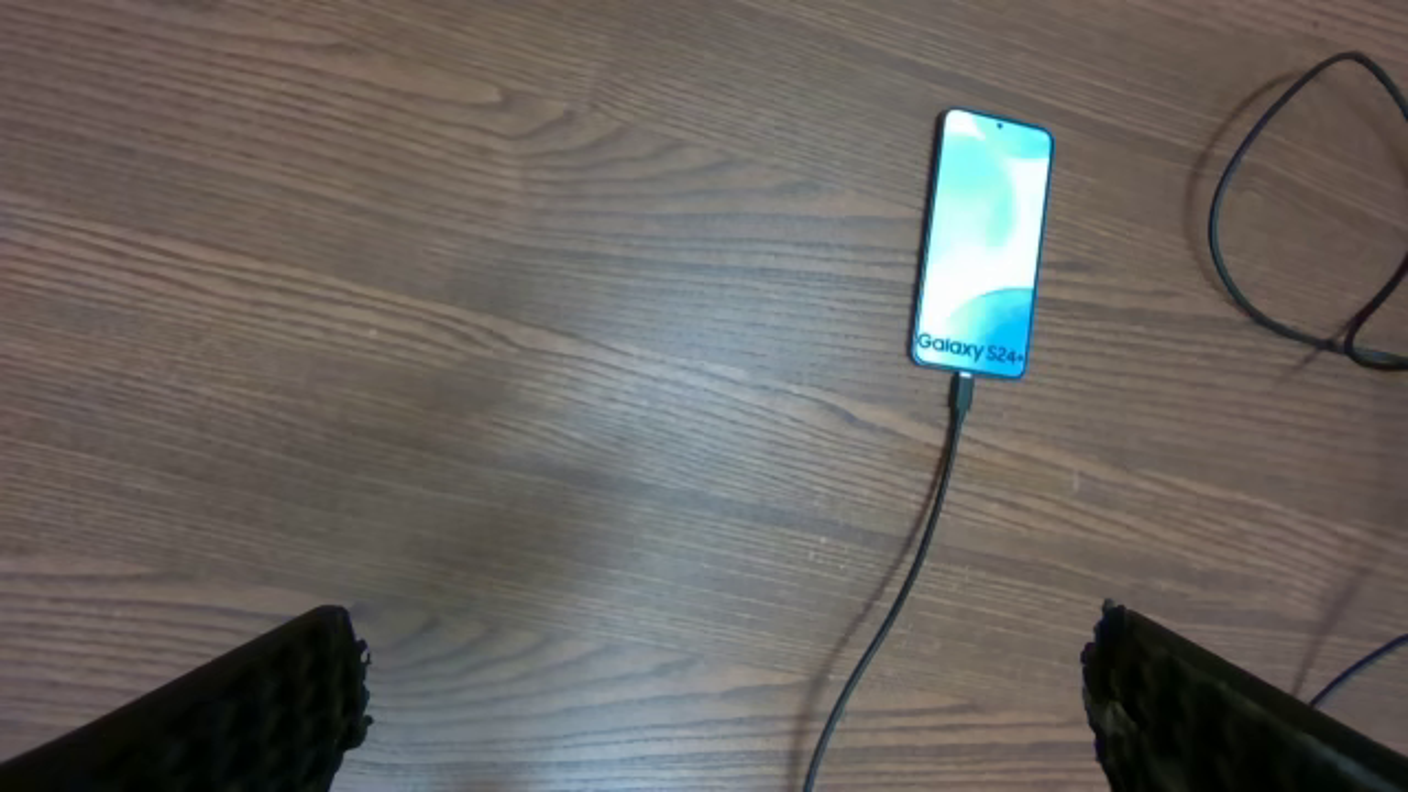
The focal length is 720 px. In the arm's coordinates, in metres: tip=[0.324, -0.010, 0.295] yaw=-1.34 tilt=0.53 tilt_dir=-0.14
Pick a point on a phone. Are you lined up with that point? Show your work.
Phone: pixel (991, 185)
Where the gripper would land: (588, 478)
Gap right in the picture ≈ 0.237 m
Gap up in the picture ≈ 0.175 m
Picture right, in the arm's axes = (cos(yaw), sin(yaw)) = (cos(-1.34), sin(-1.34)) = (0.229, -0.973)
Picture up, in the arm's axes = (-sin(yaw), cos(yaw)) = (0.973, 0.229)
Move = gap right * picture right + gap up * picture up = 0.237 * (0.229, -0.973) + 0.175 * (0.973, 0.229) = (0.225, -0.191) m
New position = tip + move = (0.324, -0.010) + (0.225, -0.191) = (0.549, -0.201) m
Distance to move = sqrt(0.225^2 + (-0.191)^2) = 0.295 m
Lined up (within 0.02 m)? 0.295 >= 0.02, so no
